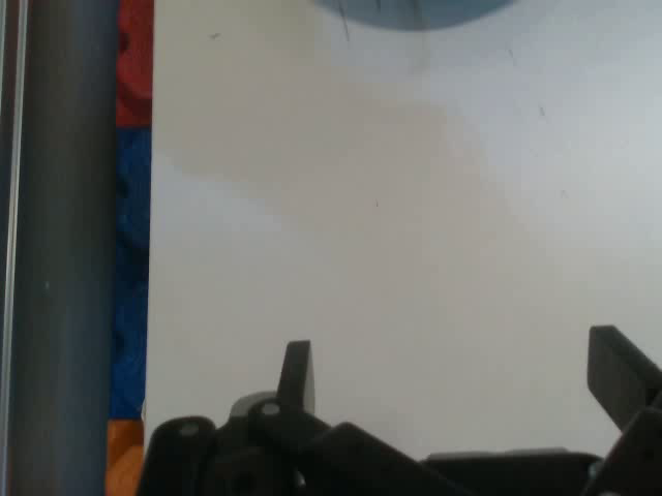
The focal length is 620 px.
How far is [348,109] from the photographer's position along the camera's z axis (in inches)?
15.46

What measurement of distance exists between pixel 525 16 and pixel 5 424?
1.560 ft

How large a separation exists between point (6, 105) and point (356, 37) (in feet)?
0.982

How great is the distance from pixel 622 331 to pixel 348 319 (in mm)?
161

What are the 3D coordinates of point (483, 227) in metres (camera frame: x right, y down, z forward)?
(0.092, -0.012, 0.381)

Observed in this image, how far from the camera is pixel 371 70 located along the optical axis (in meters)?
0.393

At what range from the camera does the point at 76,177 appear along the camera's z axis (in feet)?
1.824

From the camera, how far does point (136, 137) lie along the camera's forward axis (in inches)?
25.09

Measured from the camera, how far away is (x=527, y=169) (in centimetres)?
38.2

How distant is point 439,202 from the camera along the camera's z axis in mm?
384

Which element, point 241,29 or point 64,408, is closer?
point 241,29

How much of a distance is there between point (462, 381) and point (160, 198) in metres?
0.218

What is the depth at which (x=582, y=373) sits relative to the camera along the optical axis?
1.214 feet

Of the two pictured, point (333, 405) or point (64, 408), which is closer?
point (333, 405)

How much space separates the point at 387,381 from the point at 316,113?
0.172 m

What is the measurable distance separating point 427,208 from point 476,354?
9.3cm

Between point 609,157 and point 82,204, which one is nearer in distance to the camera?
point 609,157

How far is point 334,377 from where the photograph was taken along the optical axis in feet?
1.247

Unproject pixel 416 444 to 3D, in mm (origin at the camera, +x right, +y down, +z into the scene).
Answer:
(50, 118, 374)

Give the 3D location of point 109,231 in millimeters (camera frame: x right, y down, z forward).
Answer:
(-208, -14, 589)

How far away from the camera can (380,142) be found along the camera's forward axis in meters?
0.390
